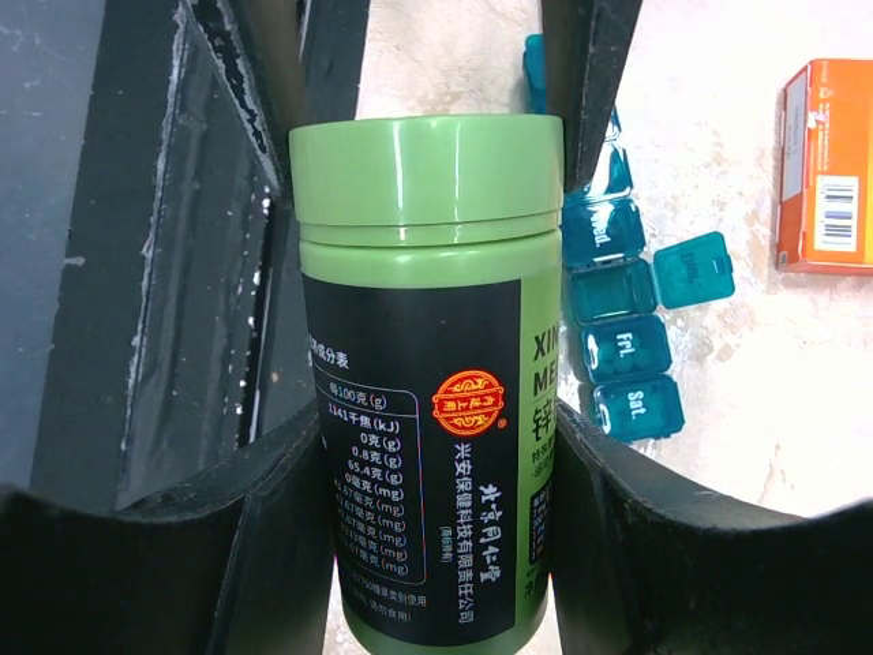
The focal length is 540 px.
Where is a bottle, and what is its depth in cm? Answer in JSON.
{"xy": [428, 217], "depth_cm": 7.9}
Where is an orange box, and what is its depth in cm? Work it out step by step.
Pixel: (825, 198)
Edges: (824, 272), (831, 60)
Apparent size = sqrt((831 - 824)**2 + (272 - 60)**2) = 212 px
True size ~ 10.0 cm
Depth = focal length * true size / apparent size = 540 * 10.0 / 212 = 25.5 cm
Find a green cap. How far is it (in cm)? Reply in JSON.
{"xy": [426, 169], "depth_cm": 7.7}
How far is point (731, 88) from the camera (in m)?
0.278
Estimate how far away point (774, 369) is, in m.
0.268
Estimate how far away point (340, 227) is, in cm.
8.4
